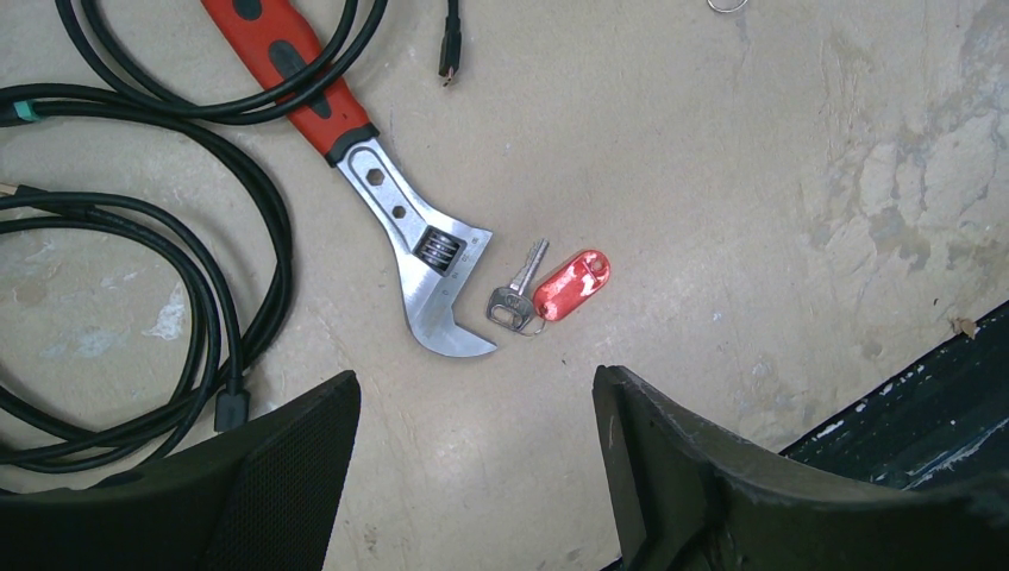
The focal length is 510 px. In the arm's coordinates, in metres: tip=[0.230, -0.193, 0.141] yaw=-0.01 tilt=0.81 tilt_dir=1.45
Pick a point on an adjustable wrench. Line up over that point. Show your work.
Adjustable wrench: at (439, 244)
Spot straight below the gripper: (467, 327)
Error right in the picture ≈ -0.014 m
Error up in the picture ≈ 0.043 m
Picture right, in the arm's axes = (cos(yaw), sin(yaw)) = (cos(-0.01), sin(-0.01)) = (1.000, -0.010)
Picture up, in the arm's axes = (-sin(yaw), cos(yaw)) = (0.010, 1.000)
Move = error right * picture right + error up * picture up = -0.014 * (1.000, -0.010) + 0.043 * (0.010, 1.000) = (-0.014, 0.043) m
Goal = tip + move = (0.230, -0.193) + (-0.014, 0.043) = (0.216, -0.150) m
Length of the move = sqrt((-0.014)^2 + 0.043^2) = 0.045 m
Lined up before the move (within 0.02 m)? 0.045 >= 0.02, so no
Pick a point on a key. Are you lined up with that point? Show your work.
Key: at (509, 306)
Spot straight below the gripper: (467, 327)
Error right in the picture ≈ 0.023 m
Error up in the picture ≈ 0.010 m
Picture right, in the arm's axes = (cos(yaw), sin(yaw)) = (cos(-0.01), sin(-0.01)) = (1.000, -0.010)
Picture up, in the arm's axes = (-sin(yaw), cos(yaw)) = (0.010, 1.000)
Move = error right * picture right + error up * picture up = 0.023 * (1.000, -0.010) + 0.010 * (0.010, 1.000) = (0.023, 0.010) m
Goal = tip + move = (0.230, -0.193) + (0.023, 0.010) = (0.253, -0.183) m
Length of the move = sqrt(0.023^2 + 0.010^2) = 0.025 m
Lined up (within 0.02 m)? 0.025 >= 0.02, so no
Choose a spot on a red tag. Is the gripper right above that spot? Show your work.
Red tag: at (580, 278)
Spot straight below the gripper: (467, 327)
Error right in the picture ≈ 0.061 m
Error up in the picture ≈ 0.026 m
Picture right, in the arm's axes = (cos(yaw), sin(yaw)) = (cos(-0.01), sin(-0.01)) = (1.000, -0.010)
Picture up, in the arm's axes = (-sin(yaw), cos(yaw)) = (0.010, 1.000)
Move = error right * picture right + error up * picture up = 0.061 * (1.000, -0.010) + 0.026 * (0.010, 1.000) = (0.061, 0.025) m
Goal = tip + move = (0.230, -0.193) + (0.061, 0.025) = (0.291, -0.168) m
Length of the move = sqrt(0.061^2 + 0.025^2) = 0.066 m
Lined up (within 0.02 m)? 0.066 >= 0.02, so no
